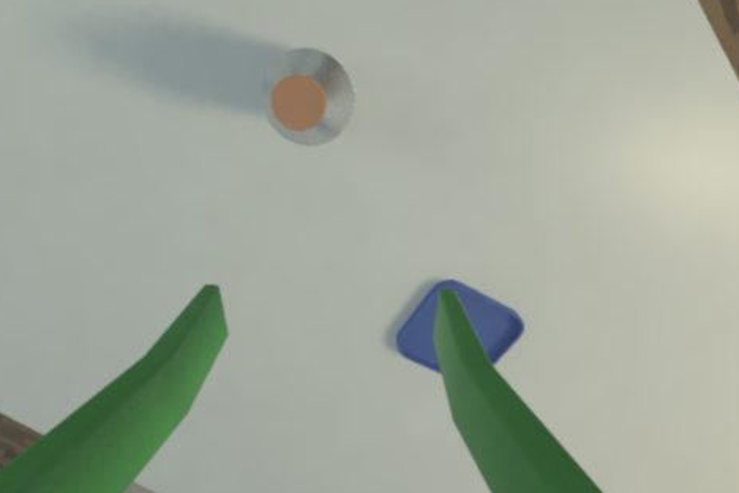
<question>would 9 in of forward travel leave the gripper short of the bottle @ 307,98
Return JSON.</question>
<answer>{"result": false}</answer>
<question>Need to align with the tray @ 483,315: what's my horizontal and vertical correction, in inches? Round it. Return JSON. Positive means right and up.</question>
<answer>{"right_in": 6, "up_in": -8}</answer>
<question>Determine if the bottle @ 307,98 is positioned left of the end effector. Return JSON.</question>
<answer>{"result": true}</answer>
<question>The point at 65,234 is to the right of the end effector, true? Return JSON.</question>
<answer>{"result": false}</answer>
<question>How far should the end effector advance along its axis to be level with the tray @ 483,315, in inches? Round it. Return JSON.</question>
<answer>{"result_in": 10}</answer>
